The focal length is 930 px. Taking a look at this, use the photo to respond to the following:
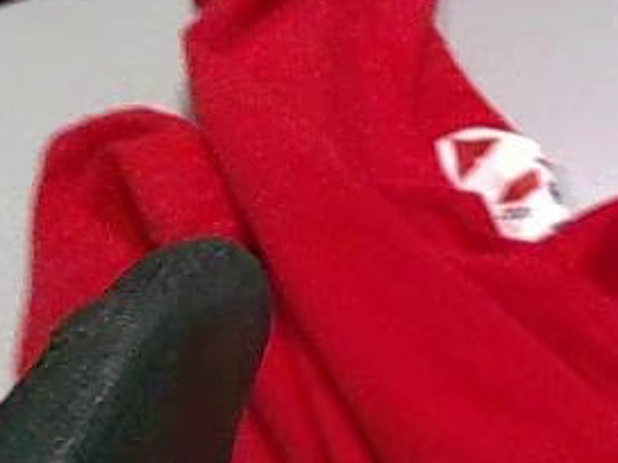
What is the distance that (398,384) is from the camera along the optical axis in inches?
8.49

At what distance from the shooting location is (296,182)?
29.6cm

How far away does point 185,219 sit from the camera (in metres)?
0.313

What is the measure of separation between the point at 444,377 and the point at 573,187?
16.3 cm

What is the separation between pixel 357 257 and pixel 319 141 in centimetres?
7.5

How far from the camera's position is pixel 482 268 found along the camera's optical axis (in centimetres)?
25.8

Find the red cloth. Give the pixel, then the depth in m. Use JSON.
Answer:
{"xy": [421, 337], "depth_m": 0.227}

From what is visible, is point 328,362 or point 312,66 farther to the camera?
point 312,66

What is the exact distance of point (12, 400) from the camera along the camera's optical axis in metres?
0.073

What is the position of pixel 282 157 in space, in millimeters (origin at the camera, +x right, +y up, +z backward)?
(-8, 24, -312)

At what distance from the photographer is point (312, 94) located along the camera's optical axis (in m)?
0.406

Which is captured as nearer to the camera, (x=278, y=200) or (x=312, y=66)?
(x=278, y=200)

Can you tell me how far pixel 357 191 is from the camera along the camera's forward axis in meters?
0.284

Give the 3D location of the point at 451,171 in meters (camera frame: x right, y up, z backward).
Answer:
(0.055, 0.023, -0.358)

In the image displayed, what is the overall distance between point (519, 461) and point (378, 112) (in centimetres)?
22.5

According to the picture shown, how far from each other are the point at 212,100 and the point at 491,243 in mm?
137

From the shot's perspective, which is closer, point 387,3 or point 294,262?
point 294,262

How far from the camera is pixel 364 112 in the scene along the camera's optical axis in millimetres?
389
